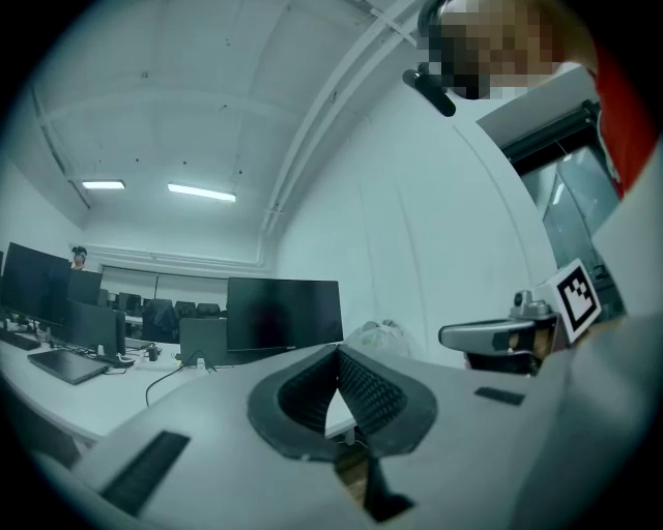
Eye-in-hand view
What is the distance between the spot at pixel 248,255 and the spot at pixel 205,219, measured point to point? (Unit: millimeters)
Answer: 1390 millimeters
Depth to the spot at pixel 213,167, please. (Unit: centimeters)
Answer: 211.8 centimeters
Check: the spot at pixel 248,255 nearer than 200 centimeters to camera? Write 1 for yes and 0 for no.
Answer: 0
